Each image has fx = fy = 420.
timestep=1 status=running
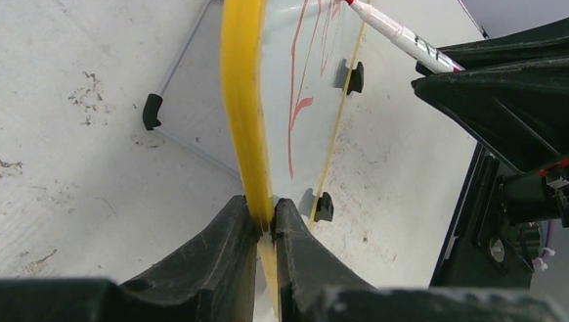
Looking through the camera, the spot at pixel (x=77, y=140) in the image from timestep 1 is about 0.269 m away.
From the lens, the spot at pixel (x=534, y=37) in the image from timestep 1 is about 0.212 m away.
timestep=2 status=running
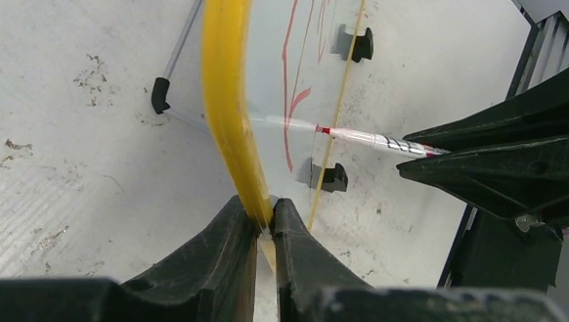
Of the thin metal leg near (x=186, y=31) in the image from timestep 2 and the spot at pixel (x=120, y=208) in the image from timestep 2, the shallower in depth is the spot at pixel (x=120, y=208) in the image from timestep 2.
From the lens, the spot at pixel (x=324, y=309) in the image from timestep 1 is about 0.032 m away.
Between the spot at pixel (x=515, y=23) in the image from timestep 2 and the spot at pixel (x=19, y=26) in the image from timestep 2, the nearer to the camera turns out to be the spot at pixel (x=19, y=26) in the image from timestep 2.
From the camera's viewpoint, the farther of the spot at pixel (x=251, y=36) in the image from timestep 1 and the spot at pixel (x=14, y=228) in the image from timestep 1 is the spot at pixel (x=14, y=228) in the image from timestep 1.
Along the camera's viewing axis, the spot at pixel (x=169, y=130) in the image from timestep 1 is 0.308 m out.
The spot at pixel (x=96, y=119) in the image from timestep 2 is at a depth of 0.282 m.
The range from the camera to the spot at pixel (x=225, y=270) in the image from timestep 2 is 0.082 m.
